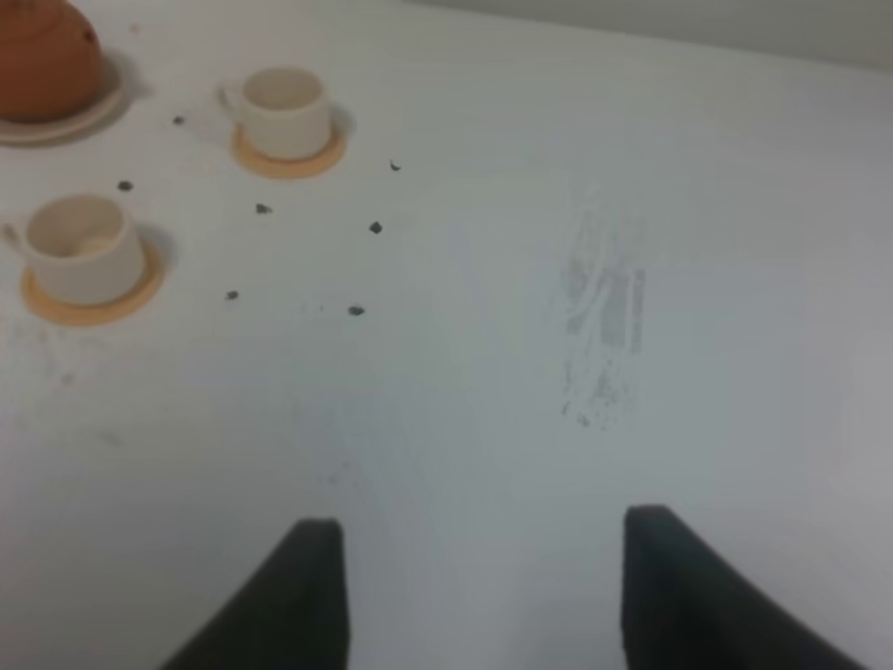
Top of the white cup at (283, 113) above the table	4.3 cm
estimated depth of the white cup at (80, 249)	46.2 cm
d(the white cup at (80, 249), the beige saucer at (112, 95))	14.8 cm
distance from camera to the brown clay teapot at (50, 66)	51.7 cm
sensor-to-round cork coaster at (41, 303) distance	44.6 cm
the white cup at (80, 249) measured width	5.4 cm
